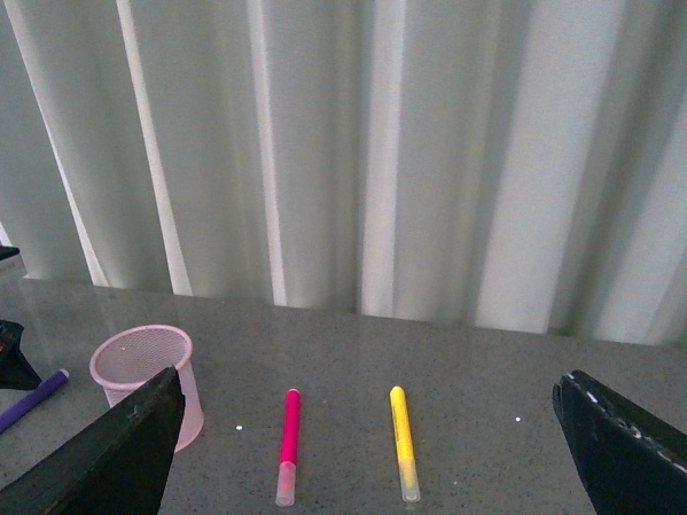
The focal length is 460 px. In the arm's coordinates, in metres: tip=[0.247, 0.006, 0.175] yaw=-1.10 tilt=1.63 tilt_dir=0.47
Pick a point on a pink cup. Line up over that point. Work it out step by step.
Pink cup: pixel (141, 363)
Going straight down, the gripper lands: below the image
Error right in the image ≈ -0.195 m
Error up in the image ≈ 0.285 m
Image right, in the arm's axes = (cos(yaw), sin(yaw)) = (cos(-1.10), sin(-1.10)) = (0.454, -0.891)
Image up, in the arm's axes = (-sin(yaw), cos(yaw)) = (0.891, 0.454)
Move = error right × image right + error up × image up = -0.195 × (0.454, -0.891) + 0.285 × (0.891, 0.454) = (0.165, 0.303) m
New position = tip + move = (0.247, 0.006) + (0.165, 0.303) = (0.412, 0.309) m
Length of the move = √(0.165² + 0.303²) = 0.345 m
Lined up before the move (within 0.02 m)? 0.345 ≥ 0.02, so no
